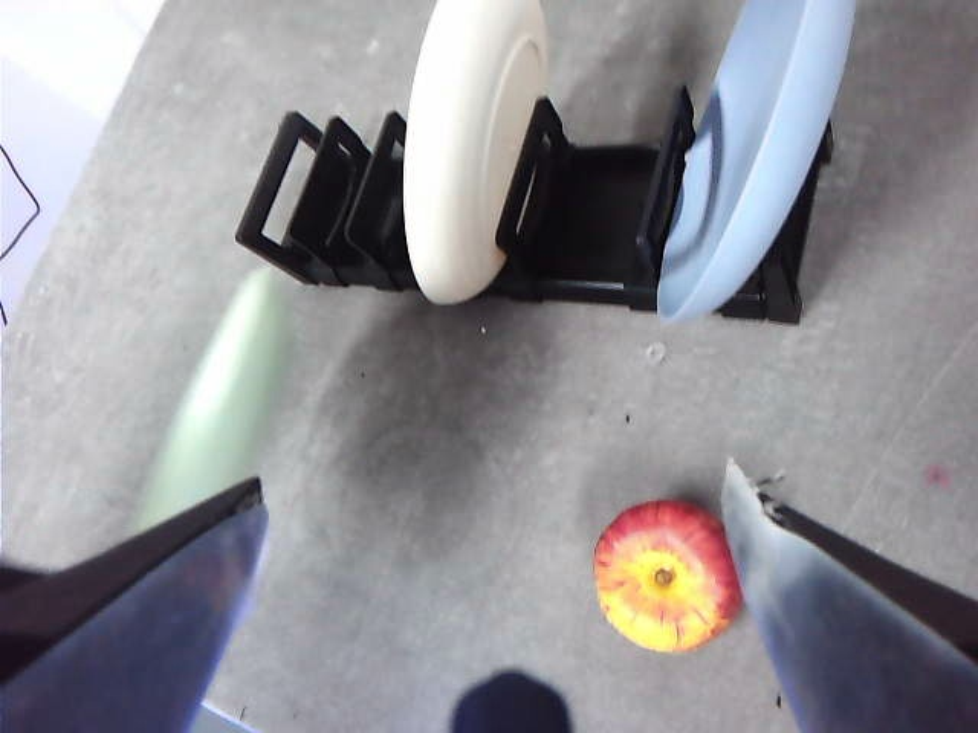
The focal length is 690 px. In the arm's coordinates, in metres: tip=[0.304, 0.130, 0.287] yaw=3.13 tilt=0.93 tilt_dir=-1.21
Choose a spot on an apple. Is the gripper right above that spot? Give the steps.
Apple: pixel (660, 574)
Where the gripper would land: (709, 625)
Offset right in the image ~ -0.017 m
Offset up in the image ~ 0.022 m
Image right, in the arm's axes = (cos(yaw), sin(yaw)) = (cos(3.13), sin(3.13)) = (-1.000, 0.012)
Image up, in the arm's axes = (-sin(yaw), cos(yaw)) = (-0.012, -1.000)
Move = offset right * image right + offset up * image up = -0.017 * (-1.000, 0.012) + 0.022 * (-0.012, -1.000) = (0.017, -0.022) m
Goal = tip + move = (0.304, 0.130) + (0.017, -0.022) = (0.321, 0.108) m
Length of the move = sqrt(0.017**2 + (-0.022)**2) = 0.028 m
Lined up (within 0.02 m)? 0.028 >= 0.02, so no
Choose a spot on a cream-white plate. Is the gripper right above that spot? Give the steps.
Cream-white plate: pixel (471, 138)
Where the gripper would land: (709, 625)
Offset right in the image ~ -0.067 m
Offset up in the image ~ 0.219 m
Image right, in the arm's axes = (cos(yaw), sin(yaw)) = (cos(3.13), sin(3.13)) = (-1.000, 0.012)
Image up, in the arm's axes = (-sin(yaw), cos(yaw)) = (-0.012, -1.000)
Move = offset right * image right + offset up * image up = -0.067 * (-1.000, 0.012) + 0.219 * (-0.012, -1.000) = (0.064, -0.220) m
Goal = tip + move = (0.304, 0.130) + (0.064, -0.220) = (0.368, -0.090) m
Length of the move = sqrt(0.064**2 + (-0.220)**2) = 0.229 m
Lined up (within 0.02 m)? 0.229 >= 0.02, so no
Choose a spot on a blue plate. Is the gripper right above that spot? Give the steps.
Blue plate: pixel (757, 153)
Where the gripper would land: (709, 625)
Offset right in the image ~ 0.059 m
Offset up in the image ~ 0.148 m
Image right, in the arm's axes = (cos(yaw), sin(yaw)) = (cos(3.13), sin(3.13)) = (-1.000, 0.012)
Image up, in the arm's axes = (-sin(yaw), cos(yaw)) = (-0.012, -1.000)
Move = offset right * image right + offset up * image up = 0.059 * (-1.000, 0.012) + 0.148 * (-0.012, -1.000) = (-0.061, -0.147) m
Goal = tip + move = (0.304, 0.130) + (-0.061, -0.147) = (0.243, -0.017) m
Length of the move = sqrt((-0.061)**2 + (-0.147)**2) = 0.159 m
Lined up (within 0.02 m)? 0.159 >= 0.02, so no
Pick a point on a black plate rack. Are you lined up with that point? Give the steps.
Black plate rack: pixel (596, 229)
Where the gripper would land: (709, 625)
Offset right in the image ~ -0.044 m
Offset up in the image ~ 0.251 m
Image right, in the arm's axes = (cos(yaw), sin(yaw)) = (cos(3.13), sin(3.13)) = (-1.000, 0.012)
Image up, in the arm's axes = (-sin(yaw), cos(yaw)) = (-0.012, -1.000)
Move = offset right * image right + offset up * image up = -0.044 * (-1.000, 0.012) + 0.251 * (-0.012, -1.000) = (0.041, -0.252) m
Goal = tip + move = (0.304, 0.130) + (0.041, -0.252) = (0.345, -0.122) m
Length of the move = sqrt(0.041**2 + (-0.252)**2) = 0.255 m
Lined up (within 0.02 m)? 0.255 >= 0.02, so no
